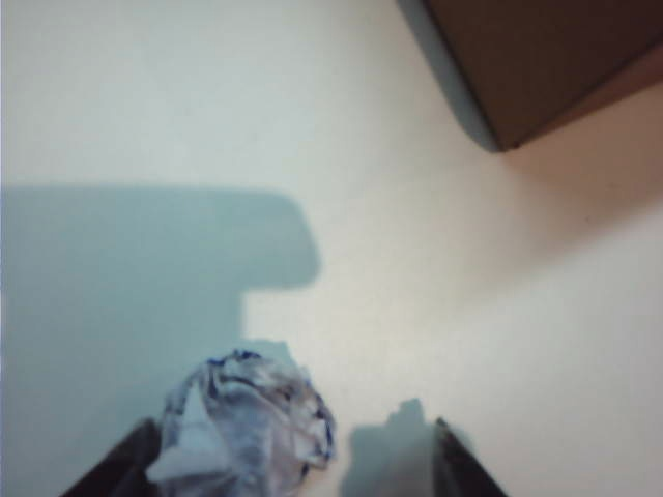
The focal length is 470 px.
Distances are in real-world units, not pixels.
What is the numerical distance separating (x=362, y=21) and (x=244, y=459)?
0.109m

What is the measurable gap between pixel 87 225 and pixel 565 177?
122 millimetres

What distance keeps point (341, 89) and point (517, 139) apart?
0.046 metres

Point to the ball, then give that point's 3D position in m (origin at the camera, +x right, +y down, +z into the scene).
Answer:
(248, 429), at (-0.017, 0.034, 0.089)

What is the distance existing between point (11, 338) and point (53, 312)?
0.034 ft

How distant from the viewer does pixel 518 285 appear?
0.402 feet

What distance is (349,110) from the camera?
123 millimetres

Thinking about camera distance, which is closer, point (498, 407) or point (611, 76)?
point (611, 76)

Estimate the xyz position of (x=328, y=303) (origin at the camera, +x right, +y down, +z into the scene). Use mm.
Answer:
(-3, 13, 116)

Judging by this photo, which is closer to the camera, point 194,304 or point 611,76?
point 611,76

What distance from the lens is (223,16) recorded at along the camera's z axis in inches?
4.79

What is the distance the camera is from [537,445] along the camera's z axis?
0.389 feet

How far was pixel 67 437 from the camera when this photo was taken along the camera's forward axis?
0.349 feet

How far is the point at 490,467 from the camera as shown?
0.116 m

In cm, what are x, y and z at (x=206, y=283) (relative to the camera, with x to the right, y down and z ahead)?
(-3.2, 0.8, 11.4)

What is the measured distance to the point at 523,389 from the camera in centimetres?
12.0

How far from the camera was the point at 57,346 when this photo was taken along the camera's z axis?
0.355ft
